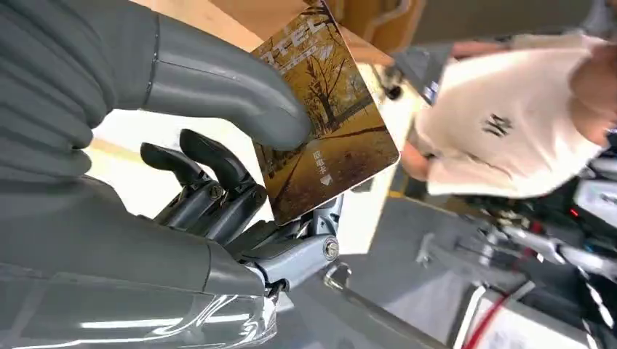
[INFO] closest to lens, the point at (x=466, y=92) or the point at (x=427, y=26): The point at (x=427, y=26).
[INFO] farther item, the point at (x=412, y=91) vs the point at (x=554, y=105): The point at (x=554, y=105).
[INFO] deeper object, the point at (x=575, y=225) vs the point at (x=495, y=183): The point at (x=575, y=225).
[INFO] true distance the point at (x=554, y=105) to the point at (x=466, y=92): 20.7 cm.
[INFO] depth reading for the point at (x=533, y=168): 76.7 cm.
